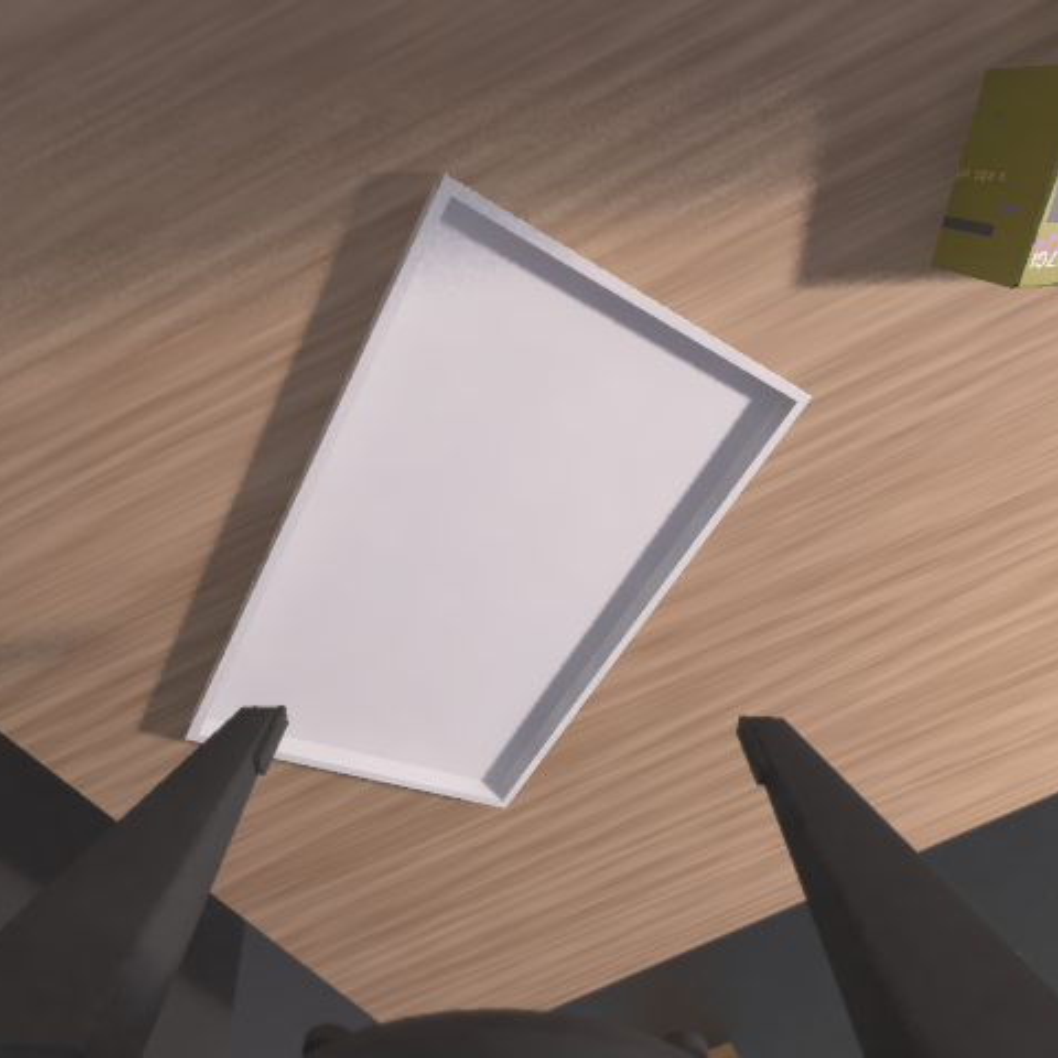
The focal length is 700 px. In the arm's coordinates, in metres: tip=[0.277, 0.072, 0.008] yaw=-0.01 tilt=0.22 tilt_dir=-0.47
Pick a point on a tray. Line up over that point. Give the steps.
Tray: pixel (488, 510)
Where the gripper would land: (461, 518)
Error right in the picture ~ 0.008 m
Error up in the picture ~ 0.002 m
Picture right, in the arm's axes = (cos(yaw), sin(yaw)) = (cos(-0.01), sin(-0.01)) = (1.000, -0.010)
Picture up, in the arm's axes = (-sin(yaw), cos(yaw)) = (0.010, 1.000)
Move = error right * picture right + error up * picture up = 0.008 * (1.000, -0.010) + 0.002 * (0.010, 1.000) = (0.008, 0.002) m
Target = tip + move = (0.277, 0.072) + (0.008, 0.002) = (0.285, 0.074) m
Length of the move = sqrt(0.008**2 + 0.002**2) = 0.008 m
Lined up to begin with (within 0.02 m)? 0.008 < 0.02, so yes
